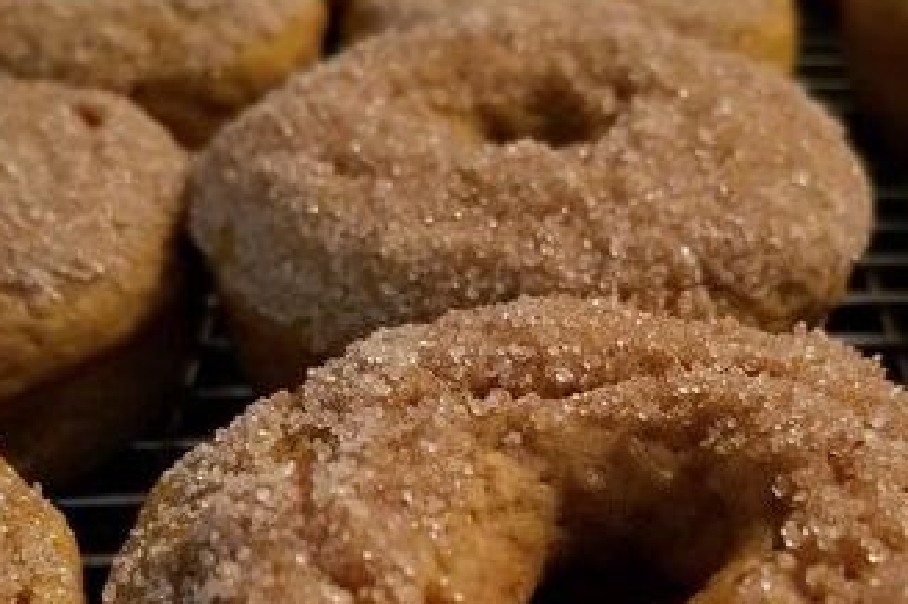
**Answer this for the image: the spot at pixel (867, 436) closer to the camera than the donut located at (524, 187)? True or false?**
true

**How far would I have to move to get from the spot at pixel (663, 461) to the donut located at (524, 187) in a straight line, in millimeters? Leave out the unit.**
50

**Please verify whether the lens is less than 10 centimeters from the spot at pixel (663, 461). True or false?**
false

